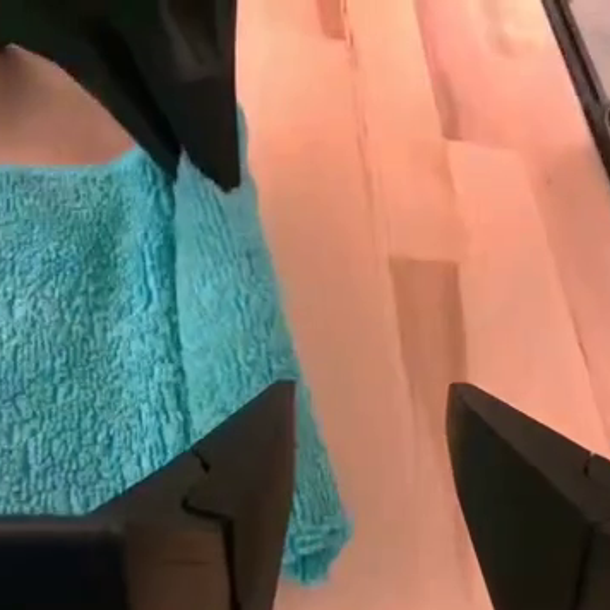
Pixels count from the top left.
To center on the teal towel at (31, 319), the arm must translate left.
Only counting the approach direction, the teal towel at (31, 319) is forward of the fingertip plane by 64 mm.
